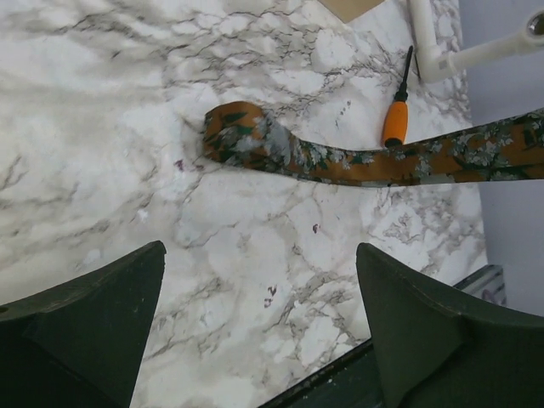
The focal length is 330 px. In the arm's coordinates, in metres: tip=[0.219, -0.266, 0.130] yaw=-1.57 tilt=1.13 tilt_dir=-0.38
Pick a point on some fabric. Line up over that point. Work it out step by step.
Fabric: at (244, 136)
Spot straight below the gripper: (165, 249)
Gap right in the picture ≈ 0.031 m
Gap up in the picture ≈ 0.076 m
Picture right, in the arm's axes = (cos(yaw), sin(yaw)) = (cos(-1.57), sin(-1.57)) = (0.001, -1.000)
Picture up, in the arm's axes = (-sin(yaw), cos(yaw)) = (1.000, 0.001)
Move = gap right × picture right + gap up × picture up = 0.031 × (0.001, -1.000) + 0.076 × (1.000, 0.001) = (0.076, -0.031) m
Goal = tip + move = (0.219, -0.266) + (0.076, -0.031) = (0.295, -0.297) m
Length of the move = √(0.076² + (-0.031)²) = 0.082 m
Lined up before the move (within 0.02 m)? 0.082 ≥ 0.02, so no
